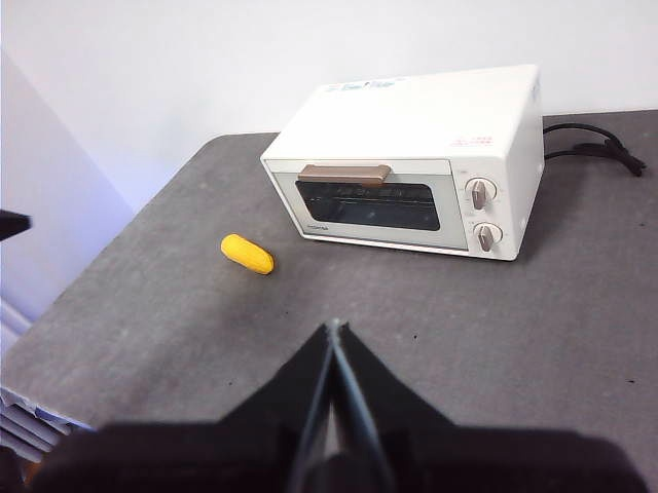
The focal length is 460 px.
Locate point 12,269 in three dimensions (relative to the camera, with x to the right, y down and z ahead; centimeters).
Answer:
(-103.3, 7.8, 148.2)

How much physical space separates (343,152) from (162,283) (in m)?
0.467

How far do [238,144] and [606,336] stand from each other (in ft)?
3.124

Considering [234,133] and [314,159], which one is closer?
[314,159]

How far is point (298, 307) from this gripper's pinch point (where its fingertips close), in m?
0.606

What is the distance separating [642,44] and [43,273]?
5.698 feet

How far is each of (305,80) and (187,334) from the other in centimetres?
60.6

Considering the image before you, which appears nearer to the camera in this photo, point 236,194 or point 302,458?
point 302,458

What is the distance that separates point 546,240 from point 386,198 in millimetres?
241

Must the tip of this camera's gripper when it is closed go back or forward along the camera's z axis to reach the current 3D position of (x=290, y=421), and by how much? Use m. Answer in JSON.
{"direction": "back", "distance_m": 0.055}

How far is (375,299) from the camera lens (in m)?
0.695

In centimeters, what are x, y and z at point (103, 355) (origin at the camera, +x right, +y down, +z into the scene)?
(-39.6, 18.8, 78.9)

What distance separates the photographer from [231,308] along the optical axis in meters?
0.776

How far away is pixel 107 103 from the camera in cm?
135.3

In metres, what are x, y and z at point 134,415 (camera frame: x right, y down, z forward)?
(-0.297, 0.250, 0.682)

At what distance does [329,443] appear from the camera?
556 millimetres

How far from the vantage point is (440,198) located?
60.4 centimetres

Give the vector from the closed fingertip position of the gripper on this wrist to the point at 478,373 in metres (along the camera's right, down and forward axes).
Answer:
(0.172, 0.130, 0.431)

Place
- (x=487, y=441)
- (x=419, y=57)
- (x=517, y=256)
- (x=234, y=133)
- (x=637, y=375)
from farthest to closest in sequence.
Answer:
(x=234, y=133) → (x=419, y=57) → (x=517, y=256) → (x=637, y=375) → (x=487, y=441)

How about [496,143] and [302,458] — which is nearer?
[302,458]

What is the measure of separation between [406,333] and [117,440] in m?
0.603

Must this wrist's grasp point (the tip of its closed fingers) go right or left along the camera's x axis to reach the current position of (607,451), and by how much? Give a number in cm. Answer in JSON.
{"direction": "right", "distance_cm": 3.3}

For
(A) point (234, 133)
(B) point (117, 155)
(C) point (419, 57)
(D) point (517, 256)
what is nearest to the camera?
(D) point (517, 256)

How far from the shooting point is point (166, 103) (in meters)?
1.262

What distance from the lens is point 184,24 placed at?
3.415 ft

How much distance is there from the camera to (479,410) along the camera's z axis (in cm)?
53.4

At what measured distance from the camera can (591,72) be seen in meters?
0.793
